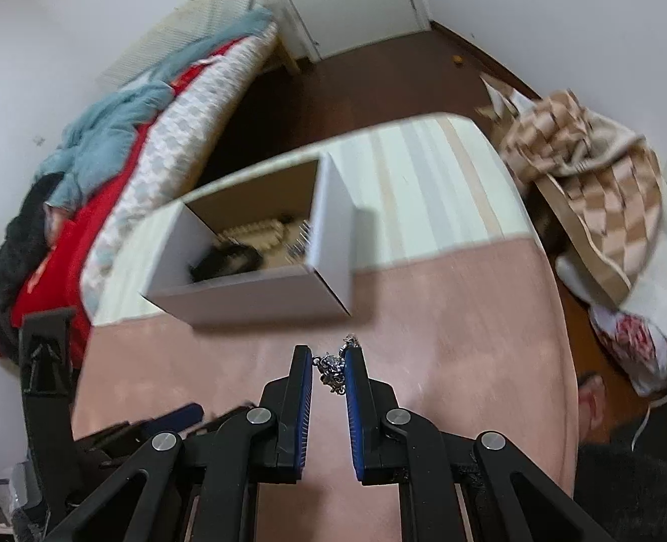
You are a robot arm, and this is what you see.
please estimate depth for the spot at x=454, y=315
Answer in cm. Format: JSON
=> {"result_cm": 21.0}
What's the as-the-crow-flies distance from the spot at x=260, y=104 to the spot at x=454, y=315 in cm? Format: JSON
=> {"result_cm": 198.5}
Judging from the image, how far is the spot at x=232, y=308 from the spot at x=421, y=448 in cm? Format: JSON
=> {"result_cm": 21.6}
In terms of depth, which comes first from the camera: the spot at x=421, y=448 or the spot at x=260, y=104? Format: JSON
=> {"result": "spot at x=421, y=448"}
